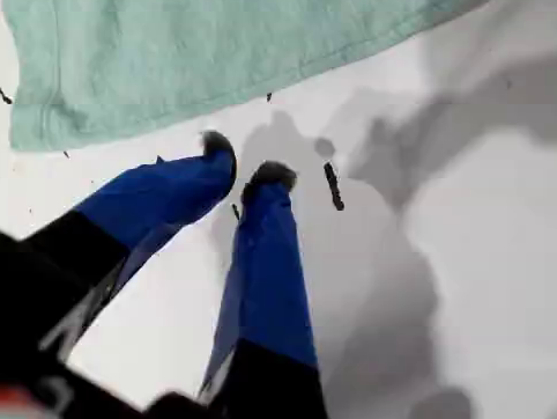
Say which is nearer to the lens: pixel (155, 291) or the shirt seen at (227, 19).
the shirt seen at (227, 19)

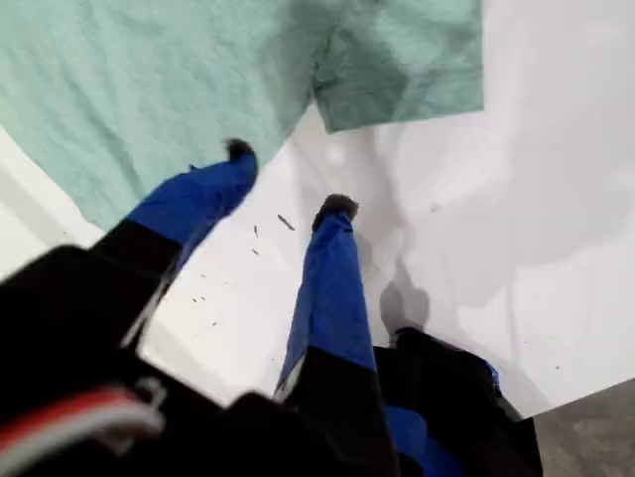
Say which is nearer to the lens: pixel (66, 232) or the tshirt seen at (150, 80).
the tshirt seen at (150, 80)

